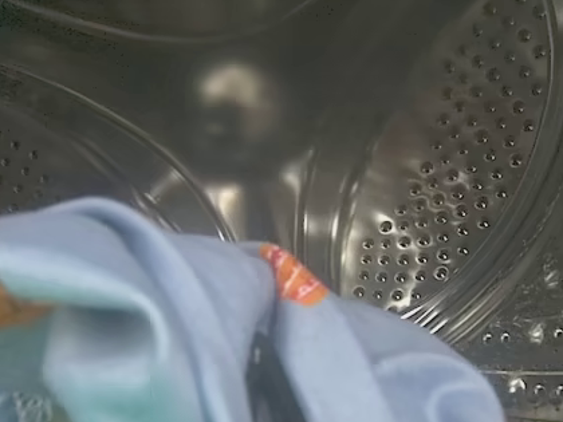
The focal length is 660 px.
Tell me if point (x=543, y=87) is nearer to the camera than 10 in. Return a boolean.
false
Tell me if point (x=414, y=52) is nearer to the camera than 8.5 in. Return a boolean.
false
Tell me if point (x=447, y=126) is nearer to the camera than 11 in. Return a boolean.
false
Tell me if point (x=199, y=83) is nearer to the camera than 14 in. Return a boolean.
false
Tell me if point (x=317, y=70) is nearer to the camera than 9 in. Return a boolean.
false
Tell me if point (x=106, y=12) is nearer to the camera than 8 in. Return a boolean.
false
